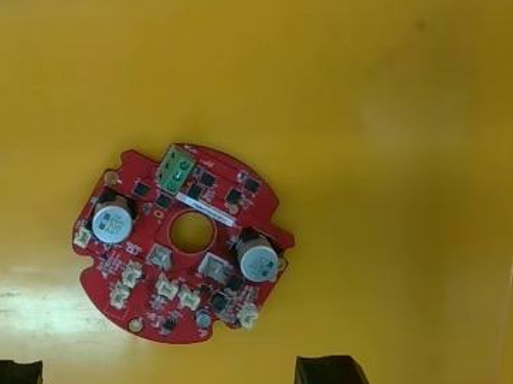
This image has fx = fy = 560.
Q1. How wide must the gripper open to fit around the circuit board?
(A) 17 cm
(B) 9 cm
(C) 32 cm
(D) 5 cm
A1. B

